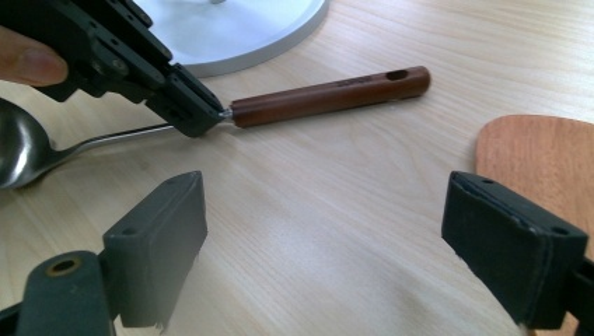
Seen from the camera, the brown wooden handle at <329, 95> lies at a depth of 185 millimeters.
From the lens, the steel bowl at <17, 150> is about 188 millimeters away.
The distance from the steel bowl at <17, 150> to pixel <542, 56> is 345 millimeters.
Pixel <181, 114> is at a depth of 176 millimeters.
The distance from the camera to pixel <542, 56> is 202 millimeters.
